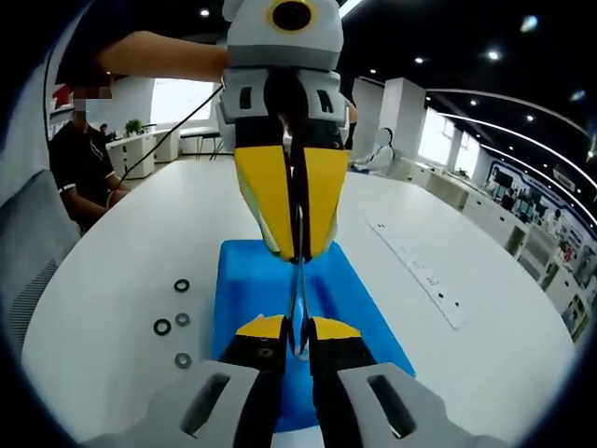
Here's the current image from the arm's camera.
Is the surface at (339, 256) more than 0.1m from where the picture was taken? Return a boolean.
true
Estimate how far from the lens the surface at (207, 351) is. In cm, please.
Roughly 12.9cm from the viewpoint.
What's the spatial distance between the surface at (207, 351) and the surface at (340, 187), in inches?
Close to 6.4in.
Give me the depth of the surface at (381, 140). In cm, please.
203.4cm.
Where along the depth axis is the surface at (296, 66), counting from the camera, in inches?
Approximately 4.1in.
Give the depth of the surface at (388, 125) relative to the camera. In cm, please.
It's about 344.8cm away.
